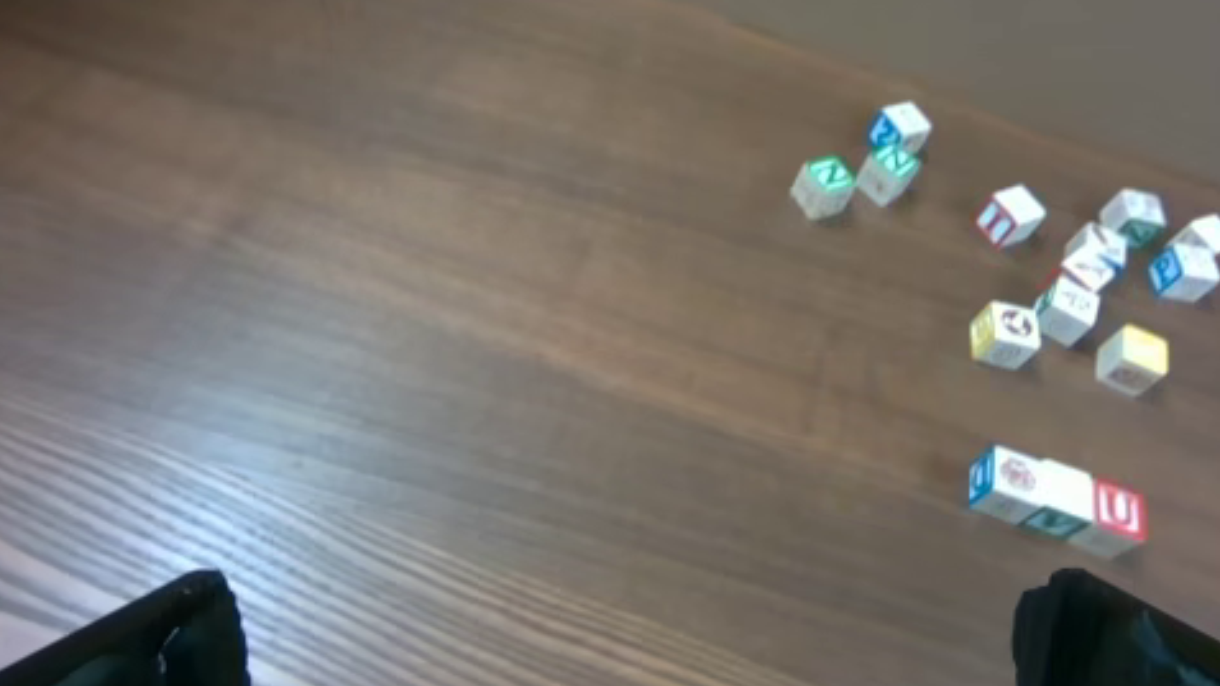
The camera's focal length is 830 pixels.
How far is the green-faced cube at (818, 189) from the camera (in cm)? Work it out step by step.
Actual size: about 4.4 cm
Endpoints: (793, 198), (853, 178)
Size in pixels = sqrt((853 - 793)^2 + (198 - 178)^2) = 63 px
Depth = focal length * actual size / size in pixels = 830 * 4.4 / 63 = 58.0 cm
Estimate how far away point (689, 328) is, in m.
0.516
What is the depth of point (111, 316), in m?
0.449
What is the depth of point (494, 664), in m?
0.387
